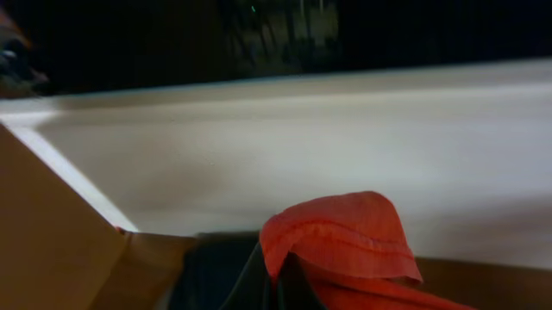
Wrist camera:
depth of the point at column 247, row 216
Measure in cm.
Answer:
around 57.0 centimeters
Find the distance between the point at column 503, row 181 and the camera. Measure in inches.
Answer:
around 15.0 inches
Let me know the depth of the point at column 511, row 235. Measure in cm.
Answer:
around 45.9 centimeters
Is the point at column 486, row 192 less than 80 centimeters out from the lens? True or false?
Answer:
true
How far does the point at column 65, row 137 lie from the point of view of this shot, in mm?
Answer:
around 494 millimeters
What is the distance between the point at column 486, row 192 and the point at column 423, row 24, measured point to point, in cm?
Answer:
around 25.6 centimeters
